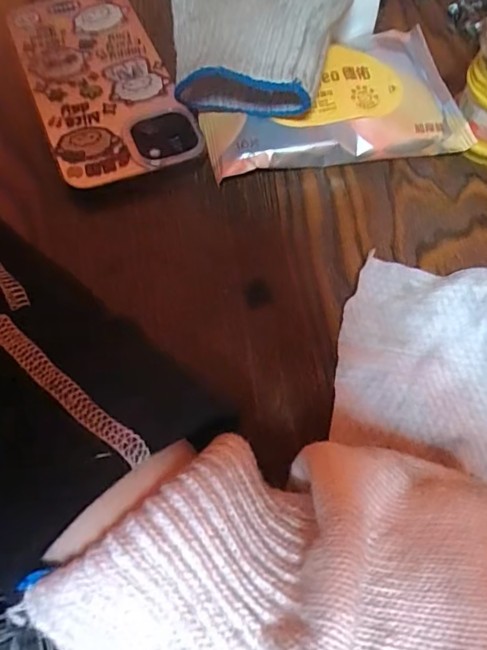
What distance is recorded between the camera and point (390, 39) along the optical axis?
10.61 inches

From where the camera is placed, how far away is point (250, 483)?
130 mm

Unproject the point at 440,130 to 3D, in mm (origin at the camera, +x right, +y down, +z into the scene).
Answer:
(99, -97, 250)

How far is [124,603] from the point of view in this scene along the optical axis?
0.356 ft

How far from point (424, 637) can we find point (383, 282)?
0.508 feet

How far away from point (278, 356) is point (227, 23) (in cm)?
14.9

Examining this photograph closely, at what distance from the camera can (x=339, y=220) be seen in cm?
25.0

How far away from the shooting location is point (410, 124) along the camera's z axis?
0.25m

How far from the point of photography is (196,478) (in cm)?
12.1

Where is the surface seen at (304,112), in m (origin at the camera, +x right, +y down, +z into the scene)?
(0.029, -0.101, 0.241)

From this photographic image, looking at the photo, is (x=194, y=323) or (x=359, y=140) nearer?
(x=194, y=323)

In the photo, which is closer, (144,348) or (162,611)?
(162,611)

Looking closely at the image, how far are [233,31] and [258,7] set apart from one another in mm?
16

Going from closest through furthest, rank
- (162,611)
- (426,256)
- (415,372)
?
(162,611) → (415,372) → (426,256)

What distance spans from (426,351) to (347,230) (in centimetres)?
7.0

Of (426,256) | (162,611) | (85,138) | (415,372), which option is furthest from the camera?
(85,138)

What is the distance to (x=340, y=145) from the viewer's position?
0.25 meters

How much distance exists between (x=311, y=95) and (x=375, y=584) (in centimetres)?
19.5

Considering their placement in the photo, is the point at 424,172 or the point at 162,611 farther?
the point at 424,172

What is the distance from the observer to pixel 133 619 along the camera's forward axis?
10.8 cm

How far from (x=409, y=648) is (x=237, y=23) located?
233 mm

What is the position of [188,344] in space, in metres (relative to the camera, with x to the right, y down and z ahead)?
(-0.023, 0.008, 0.225)

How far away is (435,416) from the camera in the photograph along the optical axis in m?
0.20
